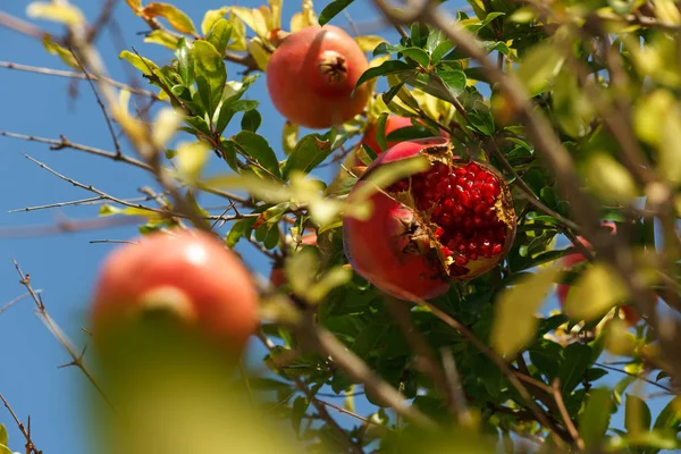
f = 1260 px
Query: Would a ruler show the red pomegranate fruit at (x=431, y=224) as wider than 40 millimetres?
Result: yep
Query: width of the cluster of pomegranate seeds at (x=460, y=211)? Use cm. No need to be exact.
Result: 6 centimetres
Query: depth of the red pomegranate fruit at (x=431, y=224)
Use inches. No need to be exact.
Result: 28 inches
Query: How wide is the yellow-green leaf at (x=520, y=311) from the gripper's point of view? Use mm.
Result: 17 millimetres
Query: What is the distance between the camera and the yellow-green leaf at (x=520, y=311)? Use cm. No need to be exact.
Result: 48 centimetres
